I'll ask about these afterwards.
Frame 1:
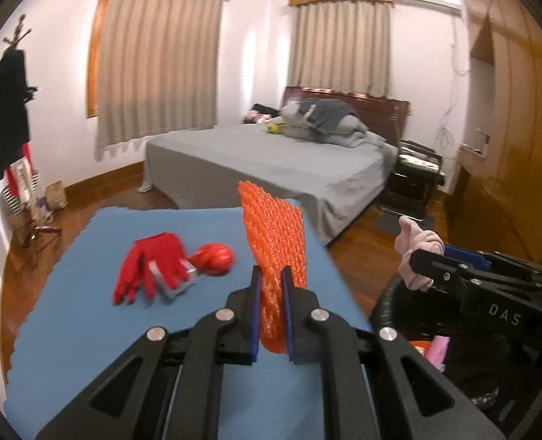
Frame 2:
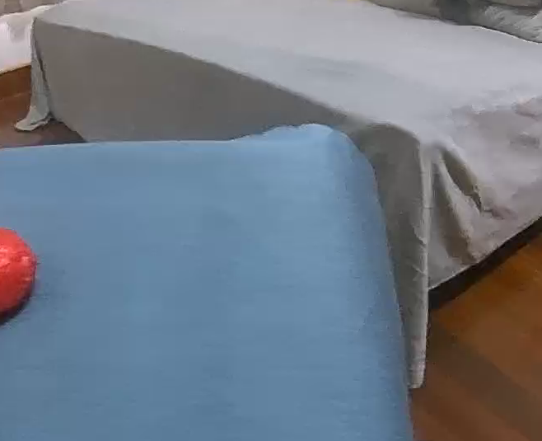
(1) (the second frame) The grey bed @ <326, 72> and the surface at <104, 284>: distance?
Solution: approximately 0.67 m
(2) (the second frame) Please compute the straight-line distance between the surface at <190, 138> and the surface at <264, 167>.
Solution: approximately 0.74 m
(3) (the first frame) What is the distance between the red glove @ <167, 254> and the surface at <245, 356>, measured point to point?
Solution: approximately 0.30 m
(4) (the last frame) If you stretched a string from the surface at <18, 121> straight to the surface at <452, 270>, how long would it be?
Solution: approximately 1.87 m
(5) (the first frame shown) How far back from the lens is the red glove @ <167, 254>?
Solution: approximately 0.32 m
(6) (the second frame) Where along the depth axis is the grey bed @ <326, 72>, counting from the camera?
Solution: approximately 0.85 m
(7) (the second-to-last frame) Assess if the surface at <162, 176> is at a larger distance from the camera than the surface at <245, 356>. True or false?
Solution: true
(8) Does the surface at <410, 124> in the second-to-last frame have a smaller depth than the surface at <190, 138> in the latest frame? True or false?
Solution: false
